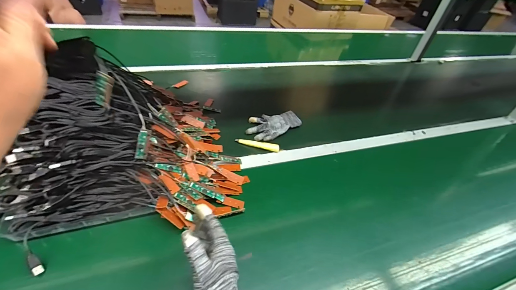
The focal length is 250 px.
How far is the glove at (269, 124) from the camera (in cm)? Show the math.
Edges: (245, 131), (301, 122)
Physical size ≈ 17.5 cm
Apparent size = sqrt((301 - 245)^2 + (131 - 122)^2) = 57 px
Distance from the camera = focal length * physical size / apparent size = 250 * 17.5 / 57 = 76.8 cm
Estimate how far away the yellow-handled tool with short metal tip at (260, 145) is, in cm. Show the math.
Edges: (234, 140), (279, 149)
Physical size ≈ 12.7 cm
Apparent size = sqrt((279 - 234)^2 + (149 - 140)^2) = 46 px
Distance from the camera = focal length * physical size / apparent size = 250 * 12.7 / 46 = 69.0 cm
